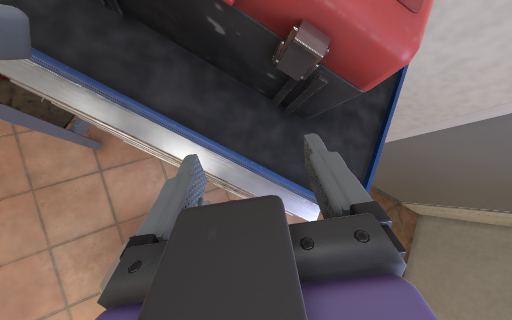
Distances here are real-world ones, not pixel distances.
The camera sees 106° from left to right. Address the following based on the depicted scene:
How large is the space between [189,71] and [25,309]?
1448mm

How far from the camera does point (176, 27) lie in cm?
25.2

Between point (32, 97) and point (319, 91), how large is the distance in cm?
120.0

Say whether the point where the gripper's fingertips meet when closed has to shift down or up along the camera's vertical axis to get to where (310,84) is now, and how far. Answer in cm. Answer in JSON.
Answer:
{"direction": "up", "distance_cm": 9.0}

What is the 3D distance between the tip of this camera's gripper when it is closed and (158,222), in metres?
0.083

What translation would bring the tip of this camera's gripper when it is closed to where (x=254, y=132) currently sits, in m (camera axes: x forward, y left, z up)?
(0.147, -0.001, 0.042)

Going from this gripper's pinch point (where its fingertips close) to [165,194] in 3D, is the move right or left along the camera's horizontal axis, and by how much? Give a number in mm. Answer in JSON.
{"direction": "left", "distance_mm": 51}

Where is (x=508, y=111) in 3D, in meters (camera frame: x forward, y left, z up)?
(0.527, -0.684, 0.131)

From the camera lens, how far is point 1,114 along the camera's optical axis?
560 mm

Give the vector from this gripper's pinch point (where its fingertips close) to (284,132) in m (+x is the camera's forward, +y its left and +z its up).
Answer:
(0.160, -0.050, 0.044)

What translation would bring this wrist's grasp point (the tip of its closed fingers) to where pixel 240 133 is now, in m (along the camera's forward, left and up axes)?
(0.141, 0.021, 0.040)

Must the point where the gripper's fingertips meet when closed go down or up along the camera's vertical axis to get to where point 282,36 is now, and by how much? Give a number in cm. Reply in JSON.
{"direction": "up", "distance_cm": 12.0}

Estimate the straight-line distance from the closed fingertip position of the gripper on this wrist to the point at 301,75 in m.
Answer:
0.119

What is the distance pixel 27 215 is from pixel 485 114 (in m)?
1.889

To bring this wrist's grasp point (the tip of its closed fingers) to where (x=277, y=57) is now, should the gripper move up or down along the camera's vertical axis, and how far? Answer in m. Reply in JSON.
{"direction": "up", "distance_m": 0.111}

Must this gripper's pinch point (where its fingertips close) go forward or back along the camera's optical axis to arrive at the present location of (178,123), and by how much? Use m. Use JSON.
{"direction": "forward", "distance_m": 0.110}

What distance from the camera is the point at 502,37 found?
1.295ft

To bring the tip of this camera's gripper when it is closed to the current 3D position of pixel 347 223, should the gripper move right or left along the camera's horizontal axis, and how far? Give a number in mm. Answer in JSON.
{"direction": "right", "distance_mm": 35}

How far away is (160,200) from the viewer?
11.3cm

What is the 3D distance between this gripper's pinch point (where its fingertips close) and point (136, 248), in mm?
100
